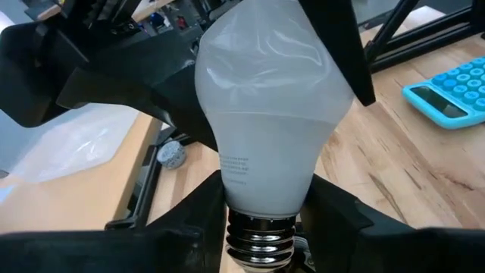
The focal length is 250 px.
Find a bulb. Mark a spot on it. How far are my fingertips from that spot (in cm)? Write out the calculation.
Where the fingertips would meet: at (267, 181), depth: about 11.0 cm
Bulb: at (275, 94), depth: about 7.2 cm
Forward = object depth - fingertip depth = 7.2 - 11.0 = -3.8 cm
Right of the fingertips: about -0.1 cm
Down from the fingertips: about -3.2 cm
Distance = sqrt(forward^2 + right^2 + down^2) = sqrt((-3.8)^2 + (-0.1)^2 + (-3.2)^2) = 5.0 cm
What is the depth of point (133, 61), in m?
0.140
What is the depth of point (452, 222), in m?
0.274
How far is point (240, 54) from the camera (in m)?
0.074
